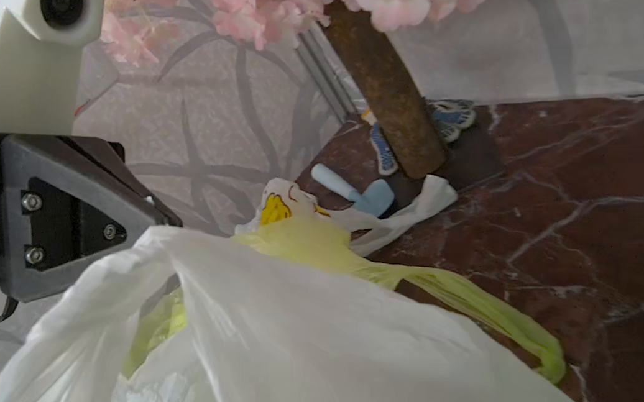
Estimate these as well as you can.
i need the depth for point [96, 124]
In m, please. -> Around 0.613 m.
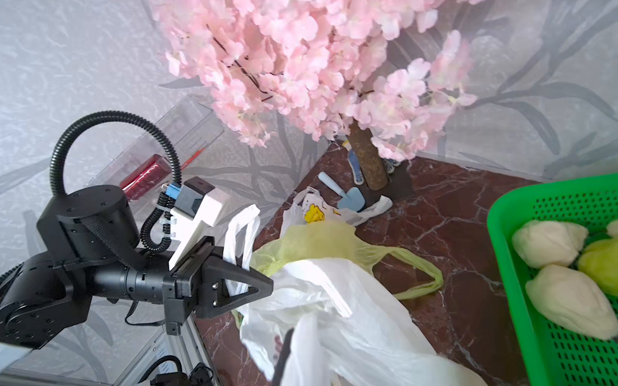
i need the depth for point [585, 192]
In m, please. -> Around 0.379 m.
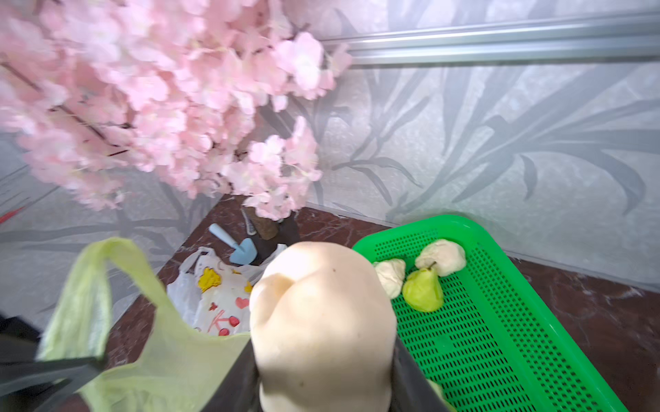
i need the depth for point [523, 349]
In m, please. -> Around 0.370 m.
